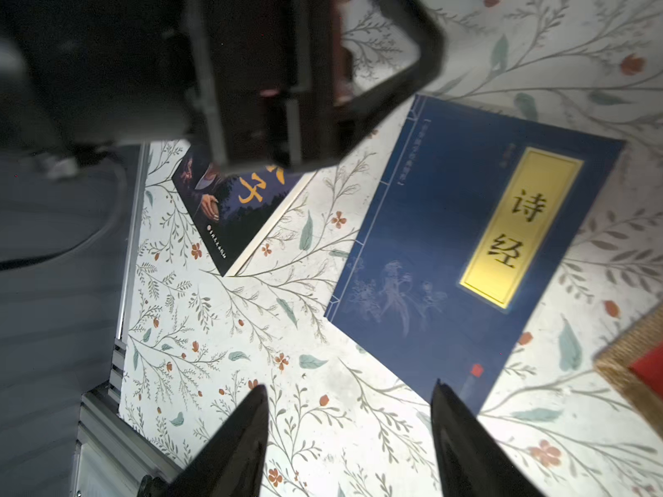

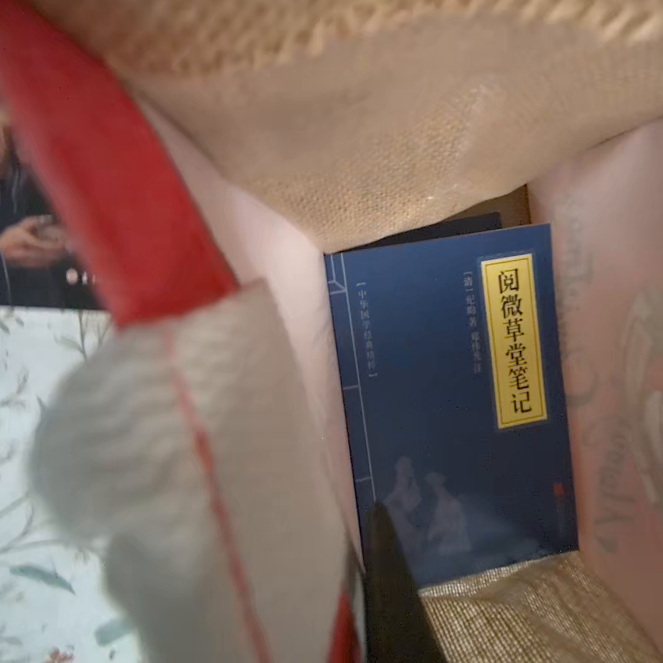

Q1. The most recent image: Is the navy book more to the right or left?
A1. right

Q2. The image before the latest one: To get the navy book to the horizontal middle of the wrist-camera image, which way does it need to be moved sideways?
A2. left

